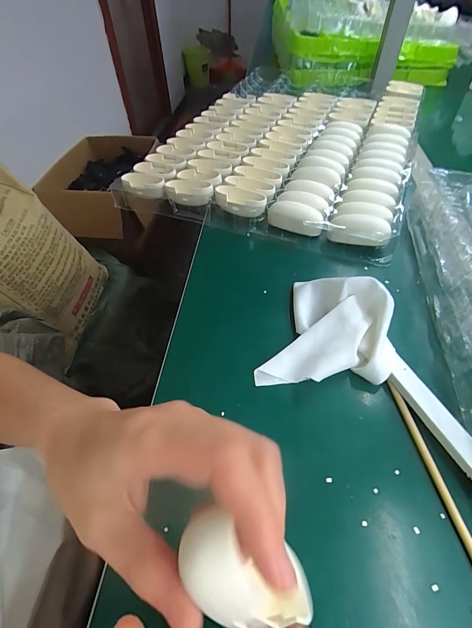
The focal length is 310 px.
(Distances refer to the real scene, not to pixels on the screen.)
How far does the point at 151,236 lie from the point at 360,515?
1082 mm

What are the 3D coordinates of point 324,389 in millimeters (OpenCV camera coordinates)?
(73, 62, 254)

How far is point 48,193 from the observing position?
108.7cm

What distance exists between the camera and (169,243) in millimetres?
1125

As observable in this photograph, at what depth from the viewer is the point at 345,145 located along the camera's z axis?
493mm

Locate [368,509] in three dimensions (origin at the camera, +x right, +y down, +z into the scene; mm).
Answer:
(87, 128, 201)

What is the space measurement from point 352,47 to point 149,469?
988 mm

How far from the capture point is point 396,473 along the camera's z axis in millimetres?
215

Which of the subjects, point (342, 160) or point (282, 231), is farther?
point (342, 160)

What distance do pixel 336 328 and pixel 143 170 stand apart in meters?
0.372

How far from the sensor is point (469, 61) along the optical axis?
1024mm

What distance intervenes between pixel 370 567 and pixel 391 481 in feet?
0.173

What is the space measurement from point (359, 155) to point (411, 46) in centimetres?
52.4

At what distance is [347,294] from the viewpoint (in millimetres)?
291

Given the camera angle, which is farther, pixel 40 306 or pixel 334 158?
pixel 40 306

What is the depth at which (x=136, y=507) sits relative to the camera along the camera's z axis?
0.407 feet

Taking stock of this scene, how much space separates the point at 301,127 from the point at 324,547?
1.912ft

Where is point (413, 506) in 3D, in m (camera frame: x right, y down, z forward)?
(0.116, 0.126, 0.202)

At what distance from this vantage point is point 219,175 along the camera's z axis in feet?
1.398

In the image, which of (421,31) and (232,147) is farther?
(421,31)

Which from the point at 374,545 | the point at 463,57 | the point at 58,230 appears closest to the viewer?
the point at 374,545

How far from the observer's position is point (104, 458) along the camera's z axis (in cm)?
12.1

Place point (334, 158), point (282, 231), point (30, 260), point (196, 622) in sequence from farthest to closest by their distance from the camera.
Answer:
point (30, 260) → point (334, 158) → point (282, 231) → point (196, 622)
